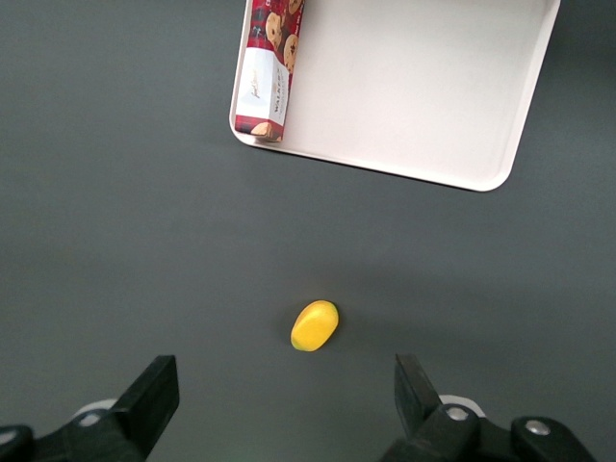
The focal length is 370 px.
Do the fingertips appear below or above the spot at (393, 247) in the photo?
below
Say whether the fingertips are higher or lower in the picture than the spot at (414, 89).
lower
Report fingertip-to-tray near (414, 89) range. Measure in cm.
42.3 cm
